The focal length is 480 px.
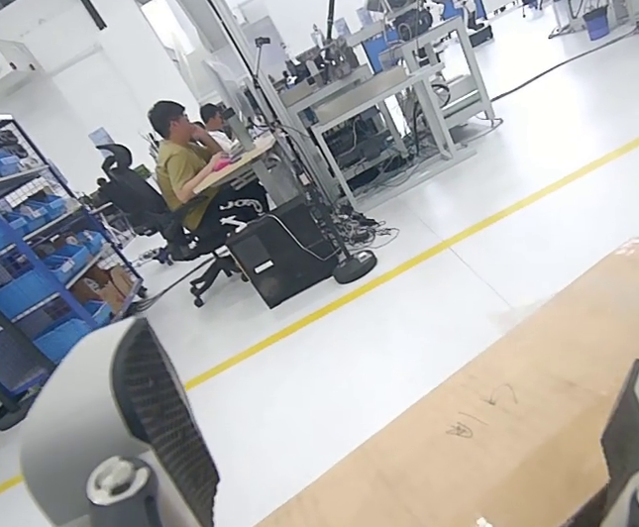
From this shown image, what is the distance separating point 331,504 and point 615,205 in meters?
2.083

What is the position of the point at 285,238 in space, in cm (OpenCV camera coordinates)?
(-17.7, -13.2, 271.4)

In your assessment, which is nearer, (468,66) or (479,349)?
(479,349)

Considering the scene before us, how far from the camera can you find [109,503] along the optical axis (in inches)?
2.77

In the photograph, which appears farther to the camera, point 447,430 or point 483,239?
point 483,239

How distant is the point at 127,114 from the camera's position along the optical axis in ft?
19.111

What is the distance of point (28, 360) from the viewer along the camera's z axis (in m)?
3.479

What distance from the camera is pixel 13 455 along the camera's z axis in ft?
9.556

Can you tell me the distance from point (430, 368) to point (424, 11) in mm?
3138

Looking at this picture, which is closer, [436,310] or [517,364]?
[517,364]

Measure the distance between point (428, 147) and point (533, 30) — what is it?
11.162ft

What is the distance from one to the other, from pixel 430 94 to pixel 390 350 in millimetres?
2333

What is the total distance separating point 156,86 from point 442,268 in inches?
177.84

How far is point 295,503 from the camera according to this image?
216mm

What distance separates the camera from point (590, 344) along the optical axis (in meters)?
0.194

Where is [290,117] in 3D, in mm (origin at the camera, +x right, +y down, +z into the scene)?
(-194, -1055, 3745)

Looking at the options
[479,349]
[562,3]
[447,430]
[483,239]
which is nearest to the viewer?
[447,430]

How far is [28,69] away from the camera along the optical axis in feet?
17.826

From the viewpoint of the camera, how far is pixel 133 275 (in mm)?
4639

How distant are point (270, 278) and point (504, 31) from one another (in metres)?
5.697

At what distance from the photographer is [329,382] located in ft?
6.060

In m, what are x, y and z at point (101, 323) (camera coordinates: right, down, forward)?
(-1.528, 0.435, 3.613)

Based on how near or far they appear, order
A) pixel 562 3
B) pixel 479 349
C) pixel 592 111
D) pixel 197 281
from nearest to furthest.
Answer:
pixel 479 349, pixel 592 111, pixel 197 281, pixel 562 3
